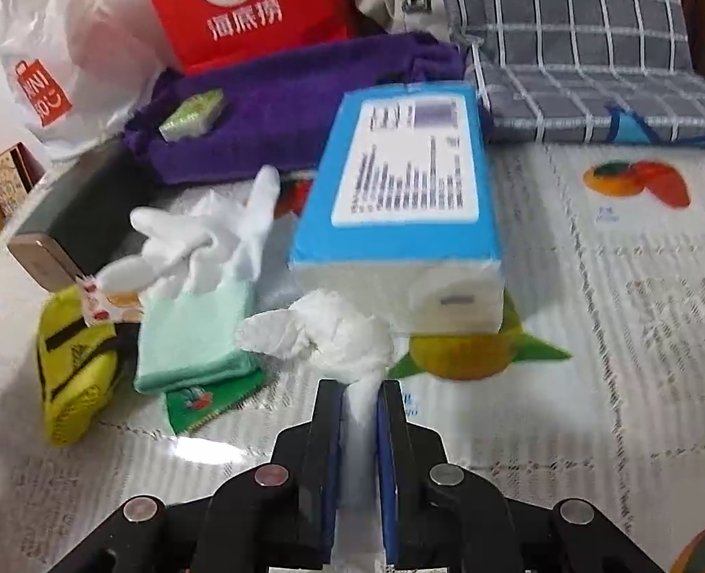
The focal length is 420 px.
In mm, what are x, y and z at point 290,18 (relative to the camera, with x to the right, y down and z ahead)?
(-73, -306, 411)

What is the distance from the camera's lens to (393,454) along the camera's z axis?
0.270ft

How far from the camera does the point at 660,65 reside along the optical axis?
307mm

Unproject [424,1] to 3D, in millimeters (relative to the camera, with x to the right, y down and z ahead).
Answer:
(76, -304, 372)

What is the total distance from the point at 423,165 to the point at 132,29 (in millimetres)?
616

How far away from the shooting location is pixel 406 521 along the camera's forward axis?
0.065 meters

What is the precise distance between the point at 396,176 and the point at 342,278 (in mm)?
58

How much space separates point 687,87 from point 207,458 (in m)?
0.469

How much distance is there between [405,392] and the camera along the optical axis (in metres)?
0.186

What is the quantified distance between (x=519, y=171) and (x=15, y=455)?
0.401m

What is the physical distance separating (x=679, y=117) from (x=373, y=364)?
31.2 cm

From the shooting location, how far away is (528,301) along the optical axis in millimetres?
202

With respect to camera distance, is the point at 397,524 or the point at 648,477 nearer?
the point at 397,524

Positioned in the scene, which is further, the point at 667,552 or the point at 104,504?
the point at 104,504

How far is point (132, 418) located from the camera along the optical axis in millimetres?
207

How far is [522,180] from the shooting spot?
260mm

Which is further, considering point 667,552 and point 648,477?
point 648,477

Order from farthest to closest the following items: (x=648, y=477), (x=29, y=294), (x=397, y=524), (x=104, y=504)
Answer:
(x=29, y=294)
(x=104, y=504)
(x=648, y=477)
(x=397, y=524)

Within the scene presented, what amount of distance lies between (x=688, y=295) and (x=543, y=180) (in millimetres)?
122

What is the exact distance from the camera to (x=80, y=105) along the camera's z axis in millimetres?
429

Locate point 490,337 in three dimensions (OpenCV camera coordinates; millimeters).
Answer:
(66, 24, 194)

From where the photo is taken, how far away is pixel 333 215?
18.7cm

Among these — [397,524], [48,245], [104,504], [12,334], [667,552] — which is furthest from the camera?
[12,334]
